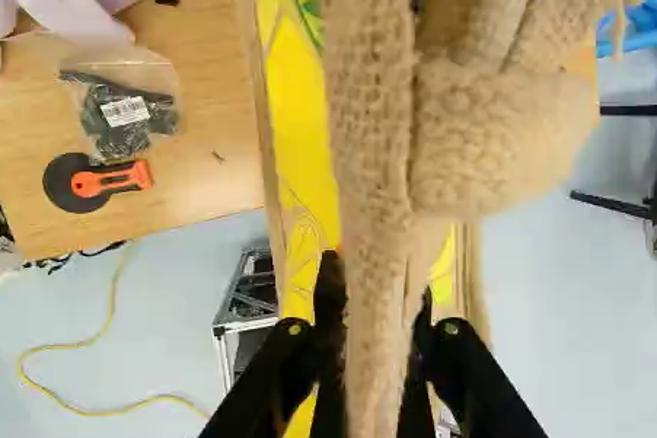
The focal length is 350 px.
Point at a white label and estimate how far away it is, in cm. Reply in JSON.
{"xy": [128, 111], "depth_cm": 48.8}
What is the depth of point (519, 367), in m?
1.613
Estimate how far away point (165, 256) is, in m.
1.189
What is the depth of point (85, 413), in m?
1.243
